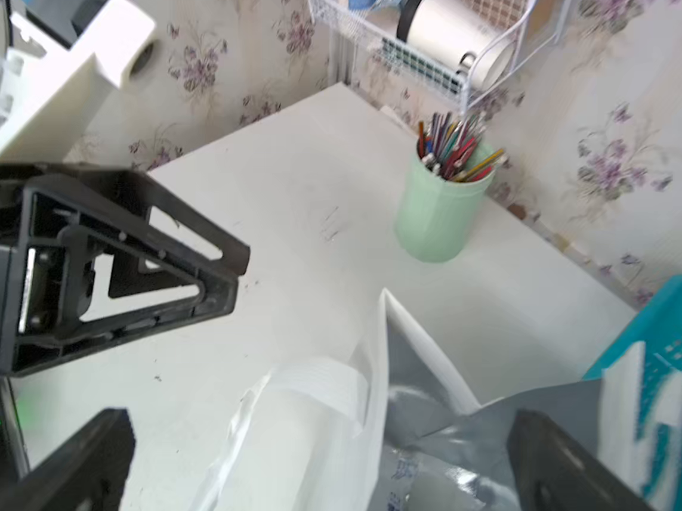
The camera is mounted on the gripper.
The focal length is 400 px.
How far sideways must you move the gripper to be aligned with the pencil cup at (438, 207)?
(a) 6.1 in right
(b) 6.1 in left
(a) 6.1 in right
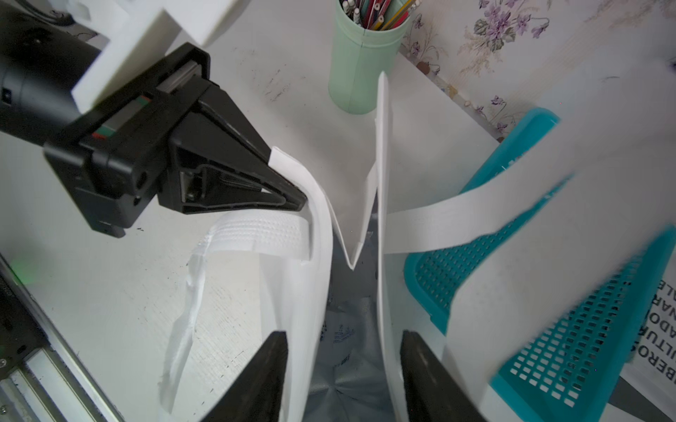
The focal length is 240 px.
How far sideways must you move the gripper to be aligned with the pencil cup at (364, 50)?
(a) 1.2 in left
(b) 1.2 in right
(b) 1.2 in right
